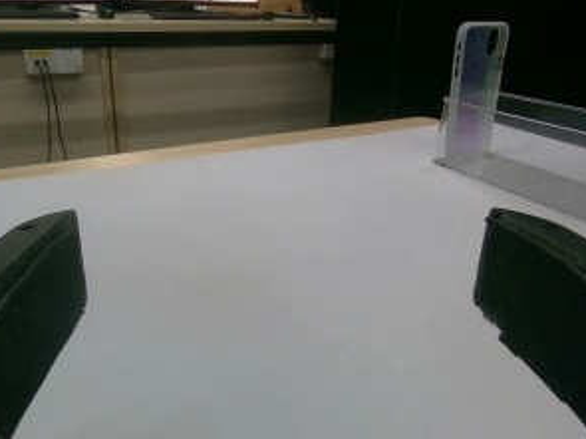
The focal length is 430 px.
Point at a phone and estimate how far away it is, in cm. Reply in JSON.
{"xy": [483, 36], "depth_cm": 45.6}
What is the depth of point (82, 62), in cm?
137.2
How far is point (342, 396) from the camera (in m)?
0.202
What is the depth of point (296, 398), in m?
0.200
